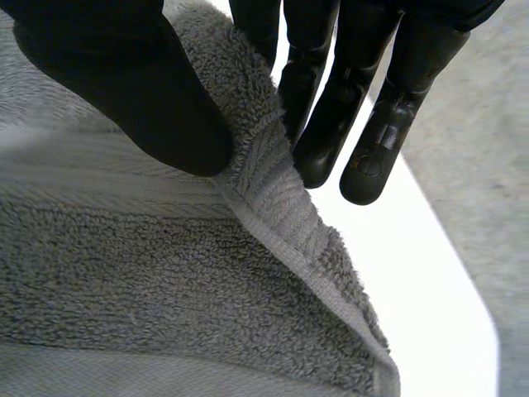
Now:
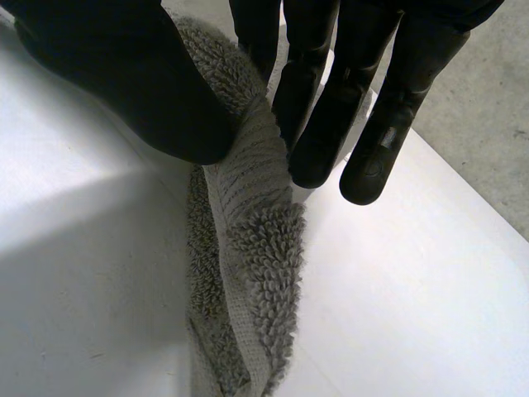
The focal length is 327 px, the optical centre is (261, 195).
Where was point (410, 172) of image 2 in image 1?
[382, 199]
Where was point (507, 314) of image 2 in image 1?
[428, 353]
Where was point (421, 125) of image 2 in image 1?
[411, 153]
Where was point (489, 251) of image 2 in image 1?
[434, 290]
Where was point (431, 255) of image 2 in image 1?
[373, 286]
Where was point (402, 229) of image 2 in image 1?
[353, 255]
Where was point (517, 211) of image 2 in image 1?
[474, 258]
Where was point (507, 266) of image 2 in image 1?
[446, 308]
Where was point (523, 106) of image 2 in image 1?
[508, 162]
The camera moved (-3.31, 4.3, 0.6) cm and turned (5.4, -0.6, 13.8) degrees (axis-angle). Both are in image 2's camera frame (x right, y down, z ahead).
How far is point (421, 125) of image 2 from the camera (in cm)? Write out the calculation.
Same point in image 1: (411, 153)
Lens distortion: small
Corrected for the turn = (411, 153) rotated by (-5.4, 0.6, -13.8) degrees = (403, 149)
Disparity in y = 149 - 125 = 24 px
Pixels from centre = 149 - 195 = -46 px
Depth = (focal length × move down - pixels from centre × move ahead) / disparity = (327 × 4.3 - (-46) × 0.6) / 24 = (1406.1 - (-27.6)) / 24 = 1433.7 / 24 = 59.7 cm
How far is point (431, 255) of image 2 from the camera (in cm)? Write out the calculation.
Same point in image 1: (373, 286)
Lens distortion: small
Corrected for the turn = (373, 286) rotated by (-5.4, 0.6, -13.8) degrees = (403, 289)
Disparity in y = 289 - 255 = 34 px
Pixels from centre = 289 - 195 = 94 px
Depth = (focal length × move down - pixels from centre × move ahead) / disparity = (327 × 4.3 - 94 × 0.6) / 34 = (1406.1 - 56.4) / 34 = 1349.7 / 34 = 39.7 cm
